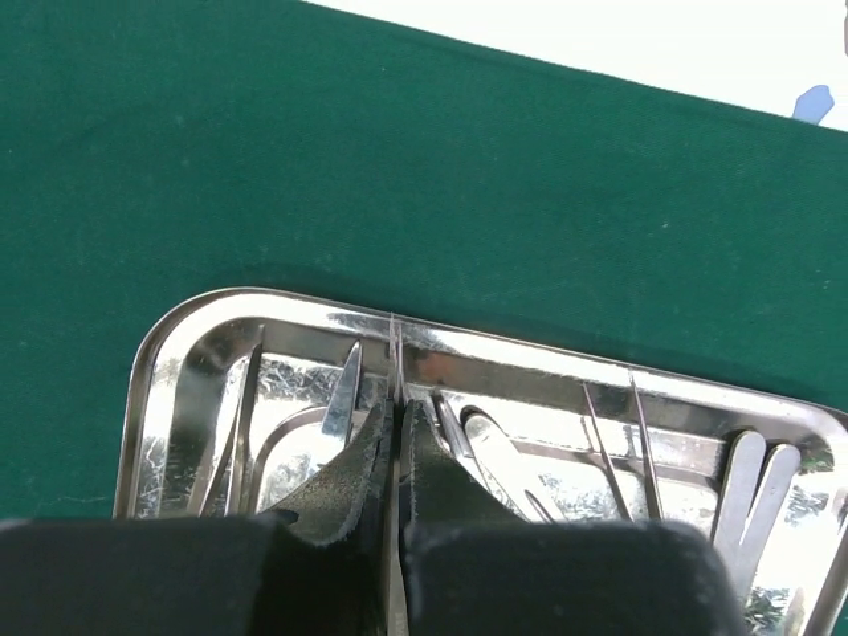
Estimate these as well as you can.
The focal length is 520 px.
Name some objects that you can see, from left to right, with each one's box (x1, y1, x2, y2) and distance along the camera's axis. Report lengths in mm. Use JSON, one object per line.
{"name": "green cloth", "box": [0, 0, 848, 517], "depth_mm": 145}
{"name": "silver metal tray", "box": [114, 289, 848, 636], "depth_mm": 156}

